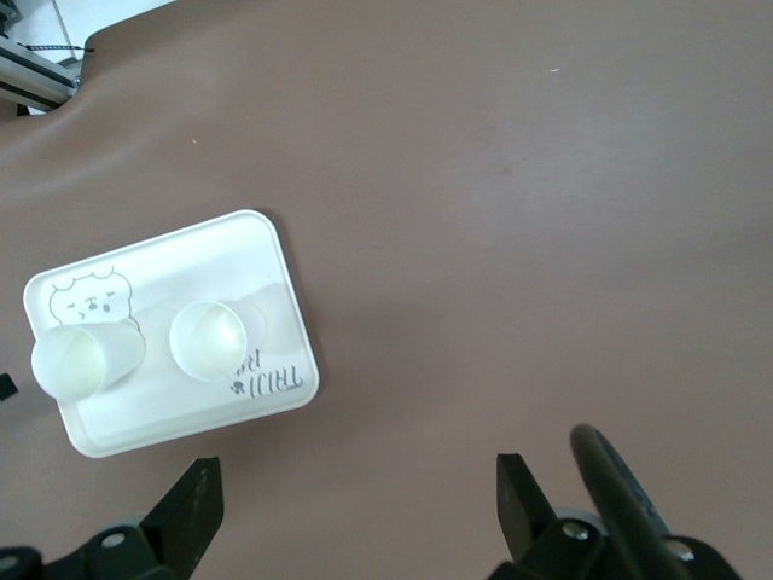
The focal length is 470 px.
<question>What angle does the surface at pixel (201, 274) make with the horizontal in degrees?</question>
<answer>about 1°</answer>
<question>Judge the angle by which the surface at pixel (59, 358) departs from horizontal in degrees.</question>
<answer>about 46°</answer>
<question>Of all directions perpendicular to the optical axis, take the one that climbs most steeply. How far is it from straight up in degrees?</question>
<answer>about 83°</answer>
